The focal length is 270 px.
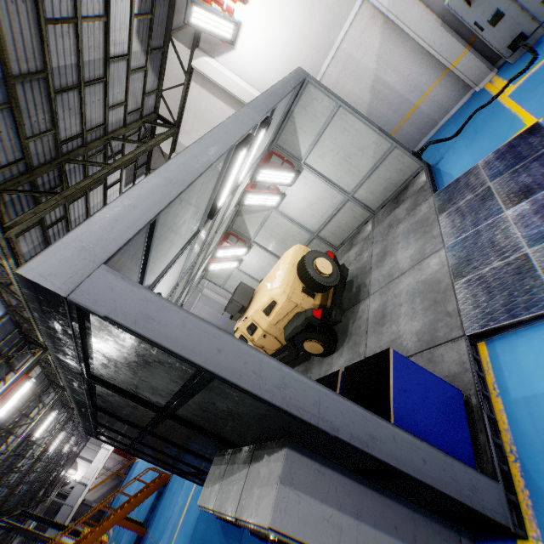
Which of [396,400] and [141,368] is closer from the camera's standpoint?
[141,368]

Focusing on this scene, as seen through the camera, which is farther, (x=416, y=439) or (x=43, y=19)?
(x=43, y=19)

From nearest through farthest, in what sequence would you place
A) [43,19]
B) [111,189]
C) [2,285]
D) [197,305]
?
1. [43,19]
2. [2,285]
3. [111,189]
4. [197,305]

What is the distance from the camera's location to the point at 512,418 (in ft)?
9.61

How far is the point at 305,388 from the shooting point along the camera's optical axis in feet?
7.14

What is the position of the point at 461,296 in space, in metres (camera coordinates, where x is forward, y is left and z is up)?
(4.12, -2.88, -0.37)

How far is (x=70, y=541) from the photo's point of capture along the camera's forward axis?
30.4 metres

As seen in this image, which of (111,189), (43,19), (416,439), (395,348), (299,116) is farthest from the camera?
(111,189)

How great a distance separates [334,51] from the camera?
26.6 ft

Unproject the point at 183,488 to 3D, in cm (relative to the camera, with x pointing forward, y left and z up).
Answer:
(1226, 400, -975)

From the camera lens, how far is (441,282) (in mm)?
4633

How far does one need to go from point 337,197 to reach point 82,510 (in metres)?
57.2

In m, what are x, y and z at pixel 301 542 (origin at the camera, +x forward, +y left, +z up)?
(2.04, -0.22, -2.03)

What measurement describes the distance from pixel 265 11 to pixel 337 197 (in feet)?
18.9

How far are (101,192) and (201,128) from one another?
15.5ft

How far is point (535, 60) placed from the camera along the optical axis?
6020mm

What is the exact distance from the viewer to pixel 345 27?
25.2 ft

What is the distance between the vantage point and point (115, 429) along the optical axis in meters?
6.13

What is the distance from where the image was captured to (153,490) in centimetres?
1489

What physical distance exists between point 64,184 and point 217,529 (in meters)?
11.1

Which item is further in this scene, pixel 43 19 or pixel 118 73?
pixel 118 73

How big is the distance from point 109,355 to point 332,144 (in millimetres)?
7767

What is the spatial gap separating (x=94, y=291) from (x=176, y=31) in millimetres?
10922
